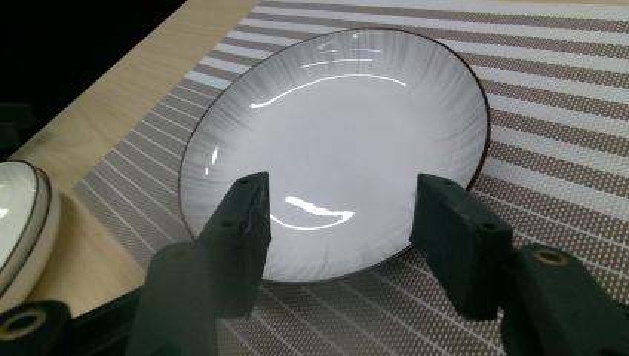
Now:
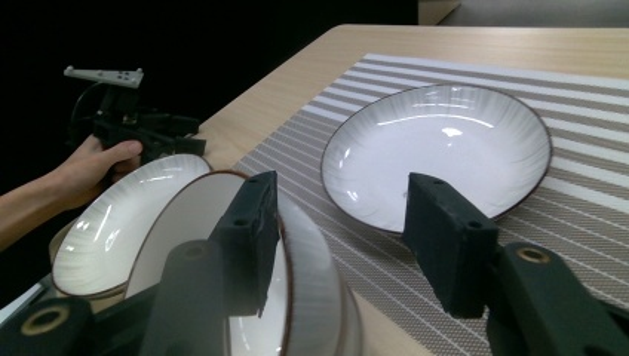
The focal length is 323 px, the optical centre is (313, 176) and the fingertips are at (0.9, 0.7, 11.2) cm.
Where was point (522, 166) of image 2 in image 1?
[453, 144]
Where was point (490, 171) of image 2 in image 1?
[411, 153]
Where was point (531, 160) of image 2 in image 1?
[464, 135]
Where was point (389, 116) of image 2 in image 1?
[283, 81]
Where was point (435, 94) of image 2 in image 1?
[330, 46]
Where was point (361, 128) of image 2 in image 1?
[244, 102]
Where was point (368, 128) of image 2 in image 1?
[255, 101]
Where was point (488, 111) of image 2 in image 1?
[408, 64]
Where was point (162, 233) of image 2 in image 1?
out of view
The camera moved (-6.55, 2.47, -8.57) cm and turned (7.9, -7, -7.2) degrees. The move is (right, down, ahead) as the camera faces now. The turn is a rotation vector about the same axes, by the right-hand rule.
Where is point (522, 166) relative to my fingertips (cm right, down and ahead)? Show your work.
In image 1: (453, 144)
Lens distortion: small
Without the rotation = (453, 144) rotated by (-7.9, 7, 7.2) degrees = (503, 209)
Parallax in y = 209 - 166 = 43 px
Pixels from centre = 209 - 176 = 33 px
Depth = (focal length * move down - pixels from centre * move ahead) / parallax = (323 * 2.47 - 33 * (-8.57)) / 43 = (797.81 - (-282.81)) / 43 = 1080.62 / 43 = 25.1 cm
Right of the camera ~ 16.4 cm
Down from the camera ~ -0.8 cm
Offset = (right, down, depth) - fingertips = (16.4, -0.8, 25.1) - (0.9, 0.7, 11.2) = (15.5, -1.5, 13.9) cm
Would closing now pinch that exact spot? no
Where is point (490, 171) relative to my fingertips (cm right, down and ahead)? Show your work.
In image 1: (411, 153)
Lens distortion: small
Without the rotation = (411, 153) rotated by (-7.9, 7, 7.2) degrees = (456, 213)
Parallax in y = 213 - 171 = 42 px
Pixels from centre = 213 - 176 = 37 px
Depth = (focal length * move down - pixels from centre * move ahead) / parallax = (323 * 2.47 - 37 * (-8.57)) / 42 = (797.81 - (-317.09)) / 42 = 1114.9 / 42 = 26.5 cm
Right of the camera = (x - centre x) * depth / focal length = (490 - 313) * 26.5 / 323 = 14.5 cm
Down from the camera = (y - centre y) * depth / focal length = (171 - 176) * 26.5 / 323 = -0.4 cm
Offset = (right, down, depth) - fingertips = (14.5, -0.4, 26.5) - (0.9, 0.7, 11.2) = (13.6, -1.1, 15.3) cm
Would closing now pinch that exact spot? no
